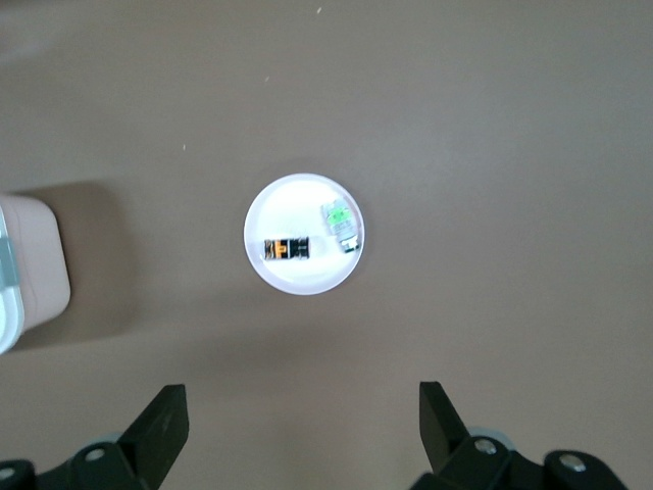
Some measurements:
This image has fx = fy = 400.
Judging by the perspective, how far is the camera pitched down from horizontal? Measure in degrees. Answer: 85
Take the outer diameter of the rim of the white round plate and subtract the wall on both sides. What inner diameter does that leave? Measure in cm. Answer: 17.3
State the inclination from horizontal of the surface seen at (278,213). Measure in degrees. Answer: 3
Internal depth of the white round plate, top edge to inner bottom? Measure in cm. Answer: 1.4
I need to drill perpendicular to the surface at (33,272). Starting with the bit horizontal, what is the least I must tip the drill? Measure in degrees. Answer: 10
